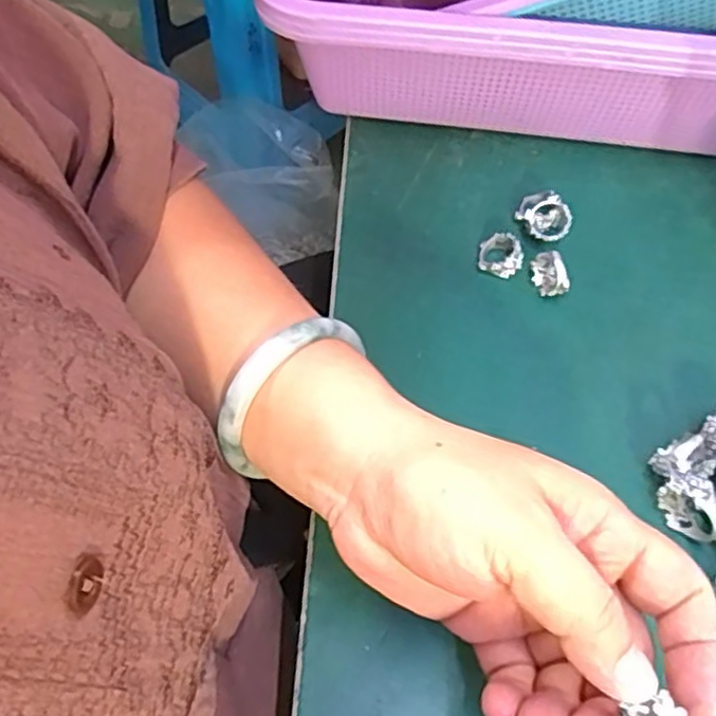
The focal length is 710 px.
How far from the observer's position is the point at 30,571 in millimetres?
155

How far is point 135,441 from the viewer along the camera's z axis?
7.36 inches

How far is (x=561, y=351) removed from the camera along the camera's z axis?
34.6cm

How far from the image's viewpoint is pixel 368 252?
0.375m

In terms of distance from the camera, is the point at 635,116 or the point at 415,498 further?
the point at 635,116

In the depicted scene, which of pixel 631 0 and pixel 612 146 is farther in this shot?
pixel 612 146

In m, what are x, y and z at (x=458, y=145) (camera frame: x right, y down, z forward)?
(0.058, -0.126, 0.415)

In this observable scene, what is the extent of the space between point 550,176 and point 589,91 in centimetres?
5.5

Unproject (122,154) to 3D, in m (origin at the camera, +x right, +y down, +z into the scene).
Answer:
(-0.090, -0.077, 0.260)

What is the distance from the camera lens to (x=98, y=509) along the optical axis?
6.77 inches

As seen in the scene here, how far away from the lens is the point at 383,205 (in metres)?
0.392

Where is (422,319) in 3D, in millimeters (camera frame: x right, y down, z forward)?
(32, -19, 354)

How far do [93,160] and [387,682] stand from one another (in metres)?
0.228

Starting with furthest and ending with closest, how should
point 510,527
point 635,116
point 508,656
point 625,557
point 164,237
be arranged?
point 635,116 → point 164,237 → point 508,656 → point 625,557 → point 510,527

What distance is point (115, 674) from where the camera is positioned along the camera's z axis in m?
0.172

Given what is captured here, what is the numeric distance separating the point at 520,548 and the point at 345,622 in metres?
0.112

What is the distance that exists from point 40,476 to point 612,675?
15.5 cm

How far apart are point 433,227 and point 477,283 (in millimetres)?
43

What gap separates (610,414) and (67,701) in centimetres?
25.4

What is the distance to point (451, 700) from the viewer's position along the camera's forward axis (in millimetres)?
269

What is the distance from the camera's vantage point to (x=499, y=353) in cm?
34.4

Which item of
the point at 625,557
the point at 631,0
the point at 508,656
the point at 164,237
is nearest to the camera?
the point at 625,557

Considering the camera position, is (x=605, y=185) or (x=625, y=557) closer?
(x=625, y=557)
